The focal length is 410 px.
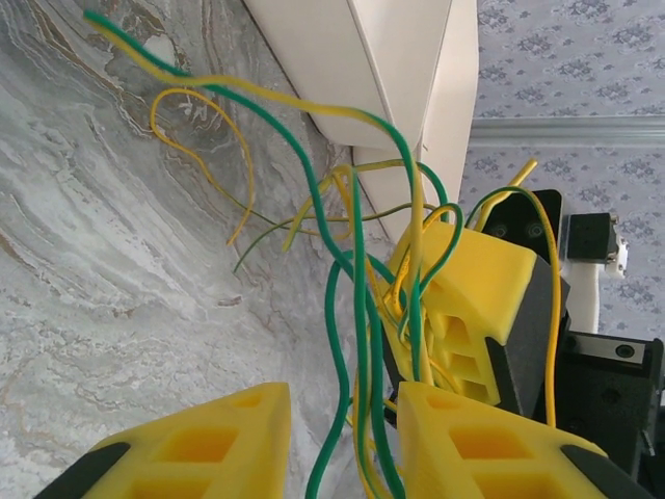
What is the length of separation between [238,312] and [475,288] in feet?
0.636

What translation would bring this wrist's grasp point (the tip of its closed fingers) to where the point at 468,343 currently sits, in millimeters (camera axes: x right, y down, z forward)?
(39, -6, 32)

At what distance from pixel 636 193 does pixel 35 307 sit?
86.0 centimetres

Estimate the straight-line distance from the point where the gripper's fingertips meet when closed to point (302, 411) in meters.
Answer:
0.317

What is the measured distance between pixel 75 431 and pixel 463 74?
0.707 metres

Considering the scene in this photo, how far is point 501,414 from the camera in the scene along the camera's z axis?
2.85 inches

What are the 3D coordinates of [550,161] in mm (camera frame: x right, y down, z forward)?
(414, -172, 788)

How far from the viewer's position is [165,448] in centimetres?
6.4

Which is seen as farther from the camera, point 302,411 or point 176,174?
point 302,411

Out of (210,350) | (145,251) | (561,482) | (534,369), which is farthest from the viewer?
(210,350)

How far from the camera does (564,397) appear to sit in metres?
0.149

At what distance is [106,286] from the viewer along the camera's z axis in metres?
0.184

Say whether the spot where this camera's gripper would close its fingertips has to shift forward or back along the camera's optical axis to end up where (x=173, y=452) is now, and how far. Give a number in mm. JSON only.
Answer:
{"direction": "back", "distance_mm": 27}

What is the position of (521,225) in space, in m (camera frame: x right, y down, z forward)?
(0.090, -0.012, 0.200)

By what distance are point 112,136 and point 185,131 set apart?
0.145ft

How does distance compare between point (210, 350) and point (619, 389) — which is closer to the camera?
point (619, 389)

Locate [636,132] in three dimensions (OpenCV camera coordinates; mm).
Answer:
(546, -215, 736)

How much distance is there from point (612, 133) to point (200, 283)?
0.817 meters

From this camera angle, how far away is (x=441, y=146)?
2.139ft

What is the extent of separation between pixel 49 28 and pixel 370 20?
33.9 centimetres

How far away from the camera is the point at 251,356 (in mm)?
297

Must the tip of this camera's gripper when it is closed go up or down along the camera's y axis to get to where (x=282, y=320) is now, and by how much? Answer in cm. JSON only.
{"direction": "down", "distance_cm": 2.2}

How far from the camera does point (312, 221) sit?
36.2 cm

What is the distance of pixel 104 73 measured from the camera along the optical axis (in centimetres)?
17.3

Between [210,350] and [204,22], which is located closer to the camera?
[204,22]

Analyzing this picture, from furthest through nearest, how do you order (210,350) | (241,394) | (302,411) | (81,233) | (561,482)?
(302,411) > (210,350) > (81,233) > (241,394) > (561,482)

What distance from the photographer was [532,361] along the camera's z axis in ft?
0.420
